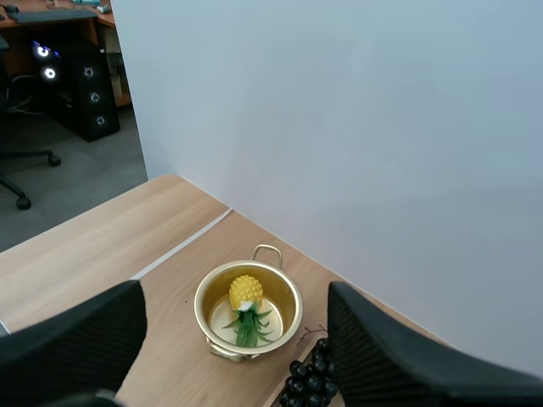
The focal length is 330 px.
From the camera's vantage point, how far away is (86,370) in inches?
3.23

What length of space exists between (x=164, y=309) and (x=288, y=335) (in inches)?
8.83

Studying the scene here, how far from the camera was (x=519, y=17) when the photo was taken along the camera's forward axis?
0.308m

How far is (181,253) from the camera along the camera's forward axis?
0.655 m

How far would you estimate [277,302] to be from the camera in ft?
1.871

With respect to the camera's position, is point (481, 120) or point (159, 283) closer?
point (481, 120)

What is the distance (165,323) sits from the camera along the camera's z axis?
1.763 feet

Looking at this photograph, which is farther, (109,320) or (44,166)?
(44,166)

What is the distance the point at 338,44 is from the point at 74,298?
0.574 meters

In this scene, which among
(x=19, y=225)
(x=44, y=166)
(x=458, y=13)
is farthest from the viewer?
(x=44, y=166)

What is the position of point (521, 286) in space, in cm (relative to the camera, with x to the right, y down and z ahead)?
(33.5, 10.8, 44.0)

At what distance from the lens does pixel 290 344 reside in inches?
21.08

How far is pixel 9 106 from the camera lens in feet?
7.616

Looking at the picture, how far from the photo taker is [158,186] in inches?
31.86

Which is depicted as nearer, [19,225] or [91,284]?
[91,284]

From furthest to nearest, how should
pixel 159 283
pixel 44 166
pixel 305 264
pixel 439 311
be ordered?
pixel 44 166 → pixel 305 264 → pixel 159 283 → pixel 439 311

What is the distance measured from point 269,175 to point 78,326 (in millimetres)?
570

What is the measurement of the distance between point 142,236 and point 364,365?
2.182ft

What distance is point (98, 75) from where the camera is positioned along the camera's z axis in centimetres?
213.7

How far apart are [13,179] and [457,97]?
7.563ft

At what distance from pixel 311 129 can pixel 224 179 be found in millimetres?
280

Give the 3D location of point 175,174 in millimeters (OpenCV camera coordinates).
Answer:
(-256, -85, 854)

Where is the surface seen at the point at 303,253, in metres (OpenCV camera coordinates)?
(0.062, 0.097, 0.691)
